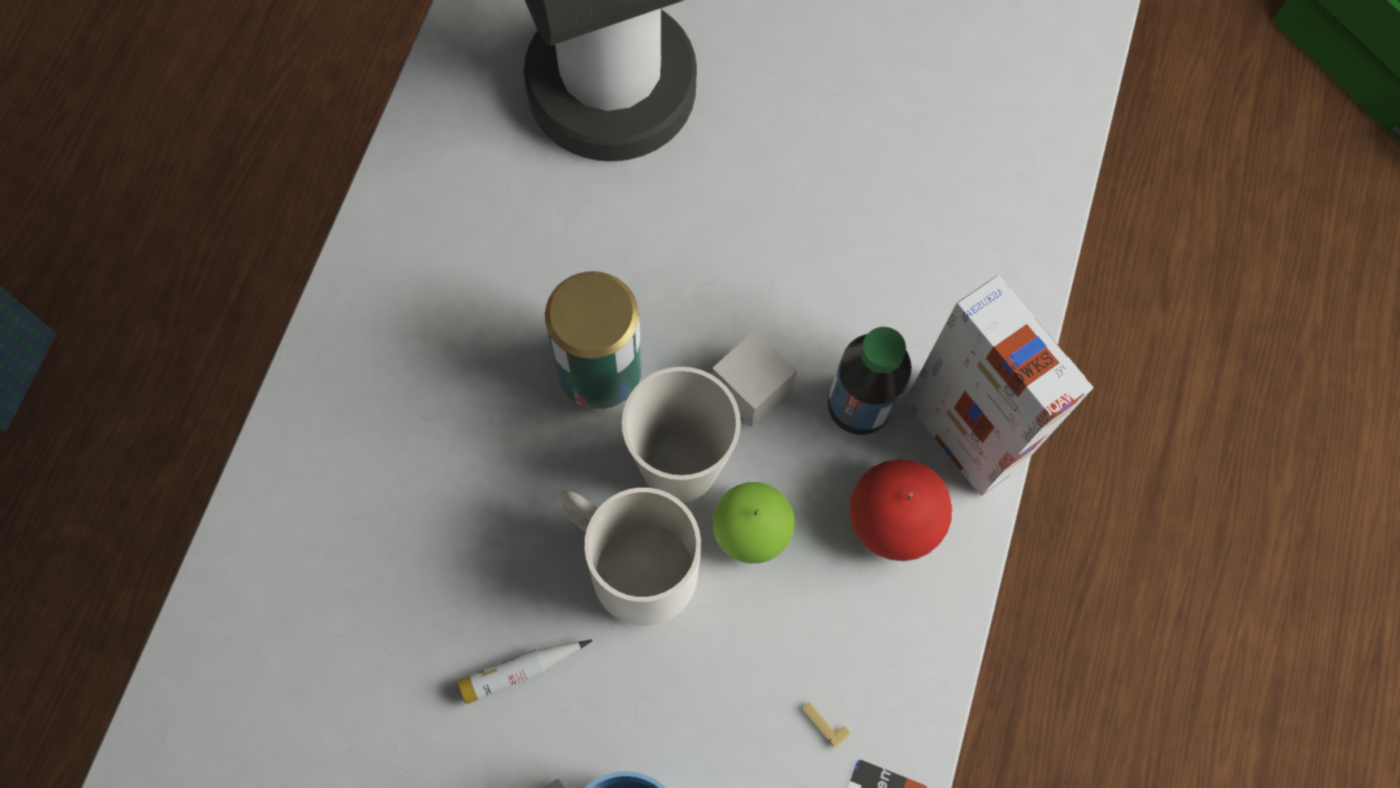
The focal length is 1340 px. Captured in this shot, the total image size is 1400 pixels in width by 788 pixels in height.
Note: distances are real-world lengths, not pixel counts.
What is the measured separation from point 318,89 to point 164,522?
0.745m

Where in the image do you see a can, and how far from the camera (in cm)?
(595, 338), 92.9 cm

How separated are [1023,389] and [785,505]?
0.207m

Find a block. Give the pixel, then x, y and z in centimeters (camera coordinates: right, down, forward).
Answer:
(755, 376), at (4.2, -1.3, 100.5)

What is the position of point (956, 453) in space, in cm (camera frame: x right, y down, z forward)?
(19.5, 4.5, 101.7)

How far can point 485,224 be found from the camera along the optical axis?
1.090 m

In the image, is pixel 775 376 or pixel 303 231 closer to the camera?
pixel 775 376

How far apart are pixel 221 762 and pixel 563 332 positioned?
1.282 feet

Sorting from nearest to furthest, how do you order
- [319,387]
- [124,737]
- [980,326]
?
[980,326], [124,737], [319,387]

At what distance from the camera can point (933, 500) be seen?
956mm

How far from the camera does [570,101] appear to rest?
108.9 centimetres

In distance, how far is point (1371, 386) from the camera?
2070mm

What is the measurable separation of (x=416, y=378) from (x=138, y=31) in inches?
58.94

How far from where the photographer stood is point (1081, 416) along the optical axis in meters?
2.043

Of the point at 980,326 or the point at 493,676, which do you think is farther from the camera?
the point at 493,676

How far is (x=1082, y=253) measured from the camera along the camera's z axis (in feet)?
6.994

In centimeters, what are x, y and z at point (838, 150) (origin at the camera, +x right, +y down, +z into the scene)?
(11.6, -20.4, 111.9)

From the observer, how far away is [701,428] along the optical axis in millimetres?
1011

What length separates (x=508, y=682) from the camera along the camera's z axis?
0.956 metres
